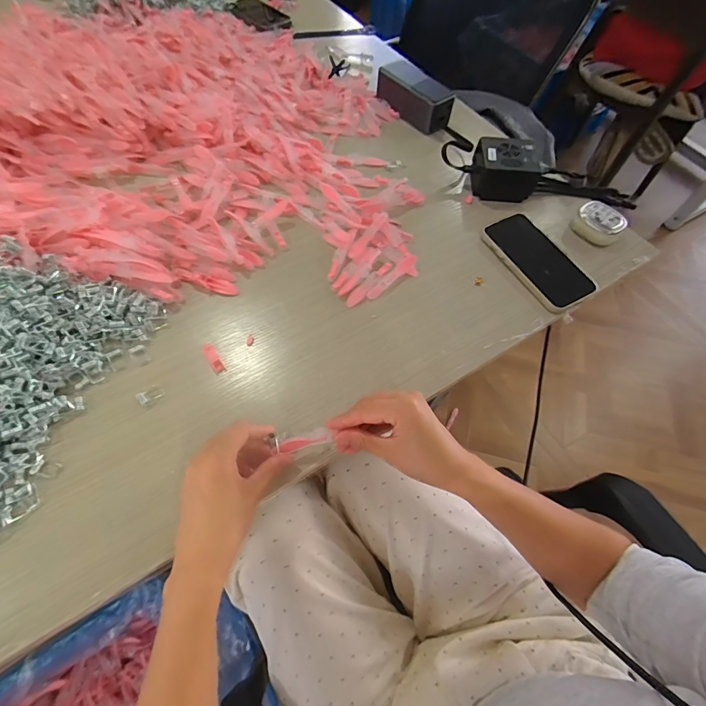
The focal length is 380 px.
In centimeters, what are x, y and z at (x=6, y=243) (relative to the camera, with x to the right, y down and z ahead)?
(-36.2, -11.5, 39.6)

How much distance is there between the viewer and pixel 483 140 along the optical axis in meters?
0.512

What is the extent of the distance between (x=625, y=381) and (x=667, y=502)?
389mm

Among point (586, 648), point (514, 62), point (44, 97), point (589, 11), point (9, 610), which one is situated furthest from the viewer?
point (514, 62)

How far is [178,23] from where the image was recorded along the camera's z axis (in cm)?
64.3

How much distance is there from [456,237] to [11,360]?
0.502m

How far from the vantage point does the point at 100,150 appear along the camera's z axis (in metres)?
0.509

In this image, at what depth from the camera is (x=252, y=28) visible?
0.729m

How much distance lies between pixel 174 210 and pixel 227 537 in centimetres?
39.2

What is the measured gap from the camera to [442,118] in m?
0.586

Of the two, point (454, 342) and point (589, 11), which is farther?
point (589, 11)

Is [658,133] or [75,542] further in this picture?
[658,133]

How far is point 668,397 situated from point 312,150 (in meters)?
1.405

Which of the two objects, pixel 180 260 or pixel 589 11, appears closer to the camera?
pixel 180 260

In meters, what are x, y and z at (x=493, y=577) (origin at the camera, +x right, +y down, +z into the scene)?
(0.154, 0.245, 0.415)

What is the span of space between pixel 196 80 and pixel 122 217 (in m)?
0.287

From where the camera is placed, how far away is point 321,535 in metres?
0.389

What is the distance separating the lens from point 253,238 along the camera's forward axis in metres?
0.468

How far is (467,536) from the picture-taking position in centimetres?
41.0

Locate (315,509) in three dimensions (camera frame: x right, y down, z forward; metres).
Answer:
(-0.040, 0.165, 0.400)

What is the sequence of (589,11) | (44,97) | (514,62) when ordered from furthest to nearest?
(514,62) > (589,11) > (44,97)

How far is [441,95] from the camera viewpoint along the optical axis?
56.5cm

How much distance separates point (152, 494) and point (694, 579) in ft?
1.437
